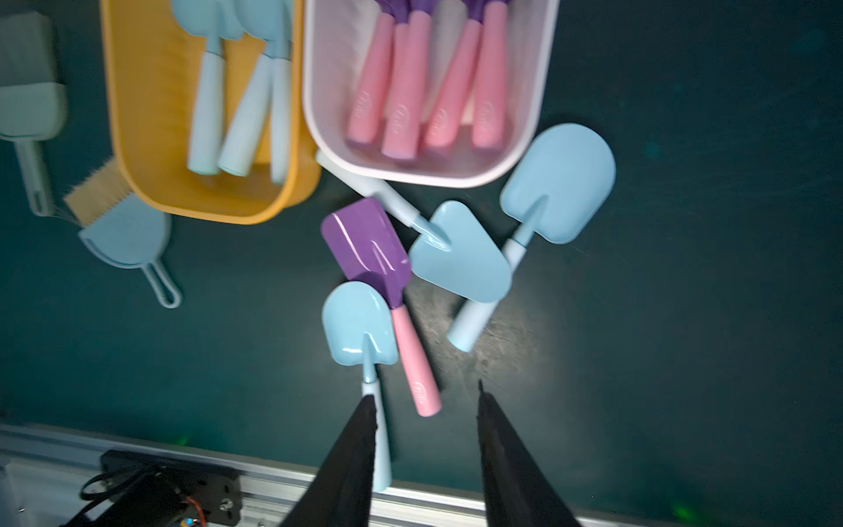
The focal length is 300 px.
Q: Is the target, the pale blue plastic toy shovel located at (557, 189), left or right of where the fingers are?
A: right
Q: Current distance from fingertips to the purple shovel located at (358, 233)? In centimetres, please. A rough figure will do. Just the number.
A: 20
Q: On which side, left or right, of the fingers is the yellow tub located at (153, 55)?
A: left
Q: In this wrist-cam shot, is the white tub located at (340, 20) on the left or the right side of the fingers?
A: left
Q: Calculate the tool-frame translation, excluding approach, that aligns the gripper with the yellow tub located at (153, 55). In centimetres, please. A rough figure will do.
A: left by 24 / up by 11
